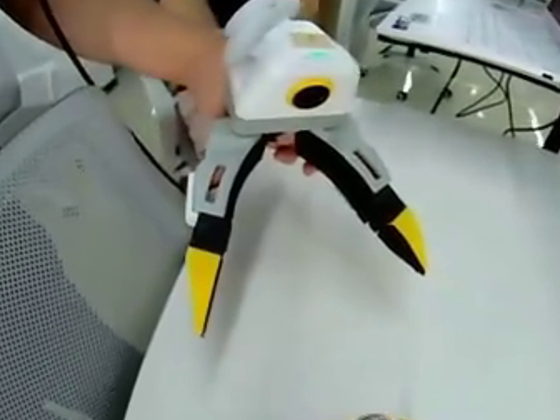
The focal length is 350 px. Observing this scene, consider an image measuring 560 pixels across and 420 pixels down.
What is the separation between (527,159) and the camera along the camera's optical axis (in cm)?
40.7

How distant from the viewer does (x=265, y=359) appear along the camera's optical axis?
0.808 feet

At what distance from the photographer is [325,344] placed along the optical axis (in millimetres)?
251

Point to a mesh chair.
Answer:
(12,362)

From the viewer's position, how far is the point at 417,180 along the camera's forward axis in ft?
1.218

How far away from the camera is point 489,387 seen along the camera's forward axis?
0.694 ft

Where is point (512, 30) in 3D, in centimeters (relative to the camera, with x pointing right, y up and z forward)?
(28.8, 26.3, 35.9)

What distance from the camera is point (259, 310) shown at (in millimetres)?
274

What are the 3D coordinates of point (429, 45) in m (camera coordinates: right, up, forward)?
(0.147, 0.185, 0.330)

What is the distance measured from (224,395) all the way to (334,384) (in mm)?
82

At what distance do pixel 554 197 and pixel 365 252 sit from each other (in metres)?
0.281

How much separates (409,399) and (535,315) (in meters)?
0.152

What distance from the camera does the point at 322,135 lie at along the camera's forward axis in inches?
9.51

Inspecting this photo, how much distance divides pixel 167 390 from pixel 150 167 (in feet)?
0.596

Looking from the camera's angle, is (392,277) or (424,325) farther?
(392,277)

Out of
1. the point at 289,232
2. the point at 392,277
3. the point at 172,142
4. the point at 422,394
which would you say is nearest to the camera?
the point at 422,394

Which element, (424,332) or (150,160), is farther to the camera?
(150,160)

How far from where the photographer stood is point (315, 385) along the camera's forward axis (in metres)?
0.229
